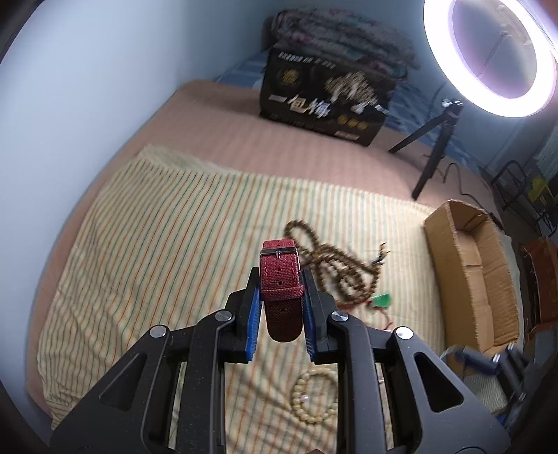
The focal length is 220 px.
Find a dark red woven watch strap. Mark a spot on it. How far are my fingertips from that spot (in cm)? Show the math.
Where the fingertips would meet: at (279, 276), depth: about 13.1 cm
Dark red woven watch strap: at (281, 292), depth: about 9.7 cm
Ahead = object depth - fingertip depth = 9.7 - 13.1 = -3.4 cm
Right of the fingertips: about 0.1 cm
Down from the fingertips: about -0.1 cm
Distance = sqrt(ahead^2 + right^2 + down^2) = sqrt((-3.4)^2 + 0.1^2 + (-0.1)^2) = 3.4 cm
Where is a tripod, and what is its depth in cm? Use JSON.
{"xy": [448, 118], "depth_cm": 25.3}
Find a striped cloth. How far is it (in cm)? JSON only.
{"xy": [173, 234], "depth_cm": 22.5}
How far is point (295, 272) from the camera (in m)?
0.104
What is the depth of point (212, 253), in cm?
22.3
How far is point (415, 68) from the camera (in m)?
0.709
